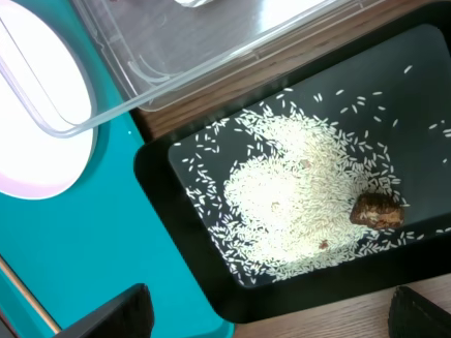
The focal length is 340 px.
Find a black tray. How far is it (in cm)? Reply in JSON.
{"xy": [448, 90], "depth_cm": 24.7}
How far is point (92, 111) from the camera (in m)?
0.309
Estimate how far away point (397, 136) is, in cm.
26.5
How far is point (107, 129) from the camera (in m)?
0.320
